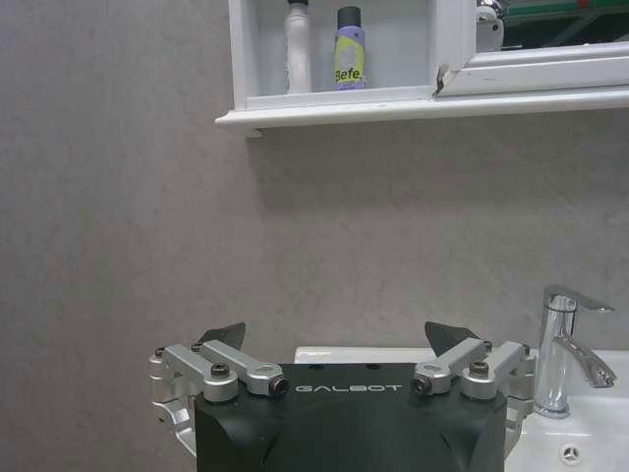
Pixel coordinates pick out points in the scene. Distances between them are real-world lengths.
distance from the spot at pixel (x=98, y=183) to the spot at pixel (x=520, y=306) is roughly 76.5cm
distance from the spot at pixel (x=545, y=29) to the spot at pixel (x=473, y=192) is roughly 23.9cm
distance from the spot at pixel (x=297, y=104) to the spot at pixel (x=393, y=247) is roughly 27.5cm
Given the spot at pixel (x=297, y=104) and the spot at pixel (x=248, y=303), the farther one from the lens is the spot at pixel (x=248, y=303).
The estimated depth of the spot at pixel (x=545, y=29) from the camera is 52.2cm.
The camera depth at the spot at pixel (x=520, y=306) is 63.1cm.
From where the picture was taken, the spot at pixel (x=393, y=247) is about 64.5cm away.
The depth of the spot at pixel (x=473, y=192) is 61.6cm.
